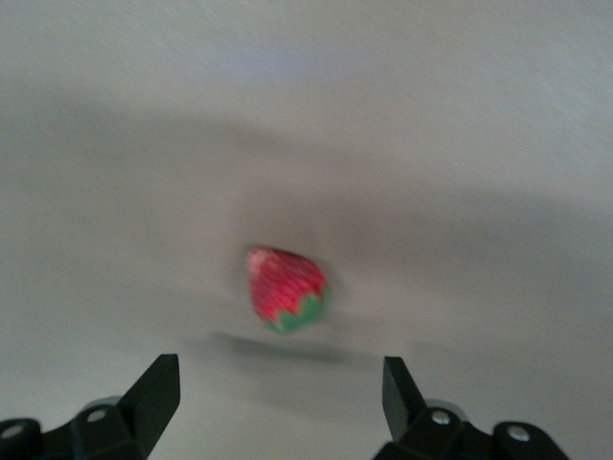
(1) Which sits further from the lens, pixel 73,369 or pixel 293,104?
Solution: pixel 73,369
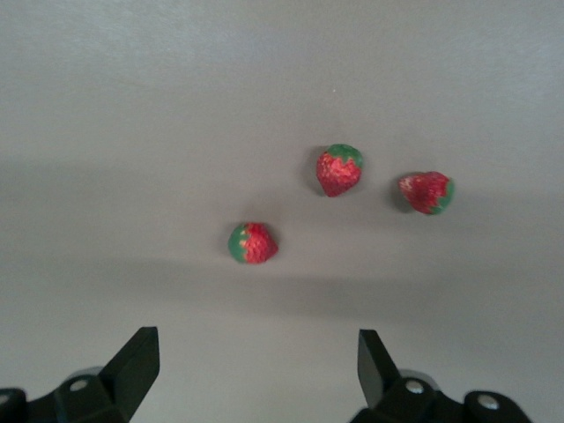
(2) Which sits further from the lens, pixel 490,330 or pixel 368,54?
Solution: pixel 490,330
